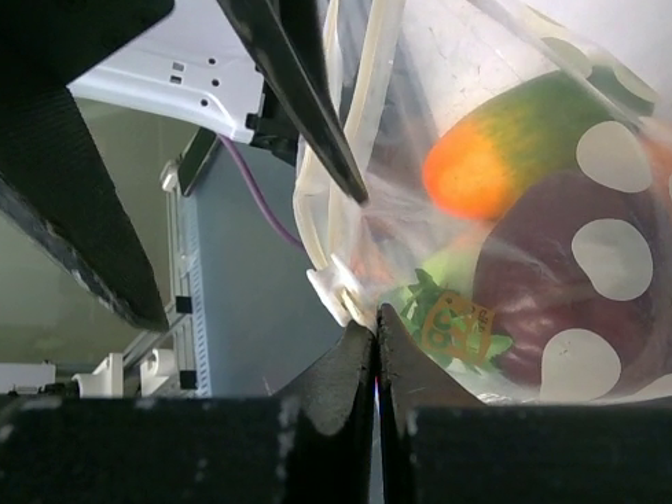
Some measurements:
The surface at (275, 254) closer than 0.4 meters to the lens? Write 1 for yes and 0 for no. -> 0
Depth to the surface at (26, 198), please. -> 0.112 meters
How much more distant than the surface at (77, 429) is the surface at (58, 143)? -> 0.092 meters
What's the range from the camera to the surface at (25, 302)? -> 1.722 meters
